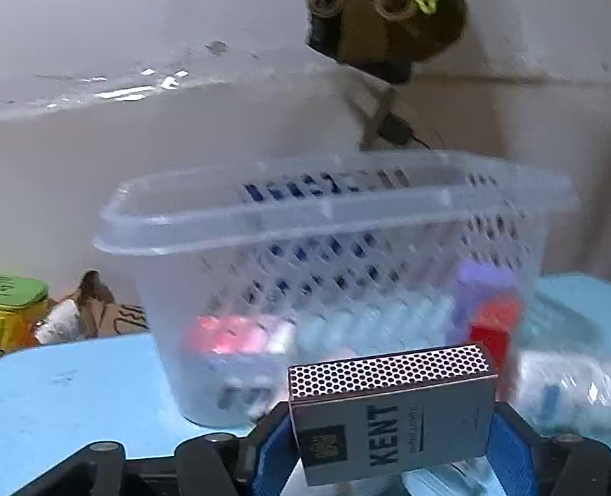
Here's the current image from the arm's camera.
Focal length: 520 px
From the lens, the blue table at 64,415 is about 30 centimeters away.
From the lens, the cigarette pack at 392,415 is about 13 centimeters away.
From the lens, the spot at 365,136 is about 104 centimeters away.
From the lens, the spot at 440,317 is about 29 centimeters away.
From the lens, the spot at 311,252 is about 26 centimeters away.
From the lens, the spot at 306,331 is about 27 centimeters away.
